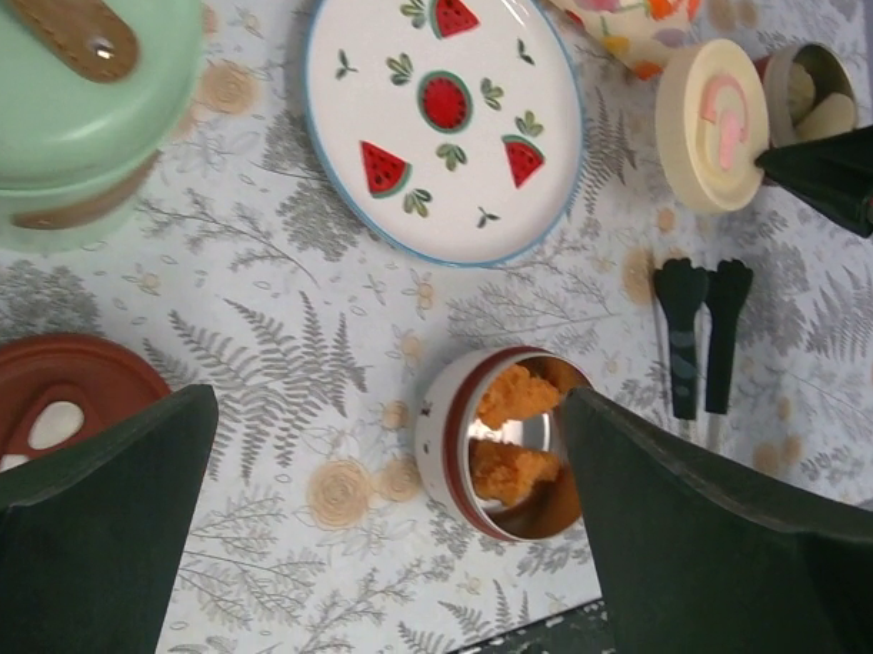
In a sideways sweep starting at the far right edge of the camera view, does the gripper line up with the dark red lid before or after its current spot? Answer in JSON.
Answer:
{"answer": "after"}
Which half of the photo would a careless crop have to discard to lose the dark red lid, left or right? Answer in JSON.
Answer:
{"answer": "left"}
